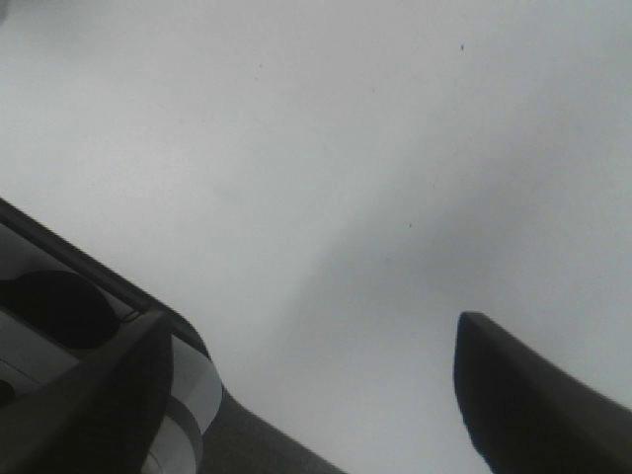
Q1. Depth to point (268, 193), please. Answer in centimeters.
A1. 27.3

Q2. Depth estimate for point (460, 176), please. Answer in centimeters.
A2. 28.0

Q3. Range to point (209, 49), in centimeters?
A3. 26.9

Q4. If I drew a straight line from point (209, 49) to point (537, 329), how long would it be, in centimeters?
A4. 24.2

